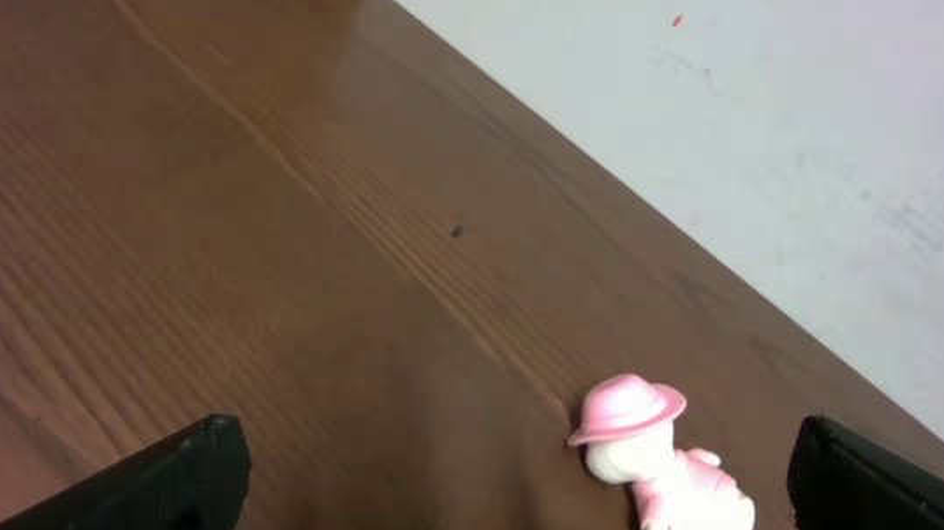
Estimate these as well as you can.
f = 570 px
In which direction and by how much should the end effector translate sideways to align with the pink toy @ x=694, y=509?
9.4cm right

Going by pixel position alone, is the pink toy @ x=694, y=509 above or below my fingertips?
below

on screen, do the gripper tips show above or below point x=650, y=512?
above

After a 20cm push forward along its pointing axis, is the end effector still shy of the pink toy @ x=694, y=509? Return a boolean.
false

